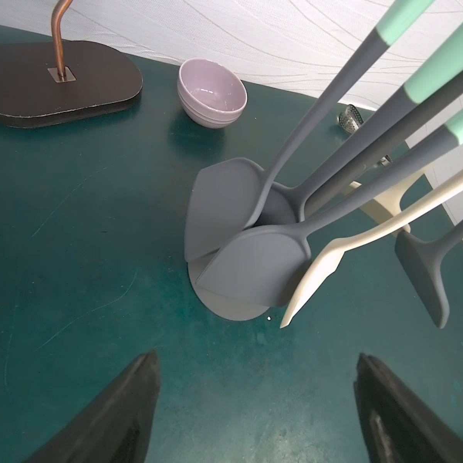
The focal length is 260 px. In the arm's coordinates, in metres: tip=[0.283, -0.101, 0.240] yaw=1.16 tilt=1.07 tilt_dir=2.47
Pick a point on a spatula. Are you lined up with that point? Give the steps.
Spatula: at (256, 269)
Going straight down, the gripper lands at: (165, 383)
Error right in the picture: about 0.040 m
Error up in the picture: about 0.076 m
Picture right, in the arm's axes = (cos(yaw), sin(yaw)) = (cos(1.16), sin(1.16)) = (0.399, 0.917)
Picture up, in the arm's axes = (-sin(yaw), cos(yaw)) = (-0.917, 0.399)
Move = error right * picture right + error up * picture up = 0.040 * (0.399, 0.917) + 0.076 * (-0.917, 0.399) = (-0.054, 0.067) m
Goal = tip + move = (0.283, -0.101) + (-0.054, 0.067) = (0.229, -0.034) m
Length of the move = sqrt((-0.054)^2 + 0.067^2) = 0.086 m
Lined up (within 0.02 m)? 0.086 >= 0.02, so no
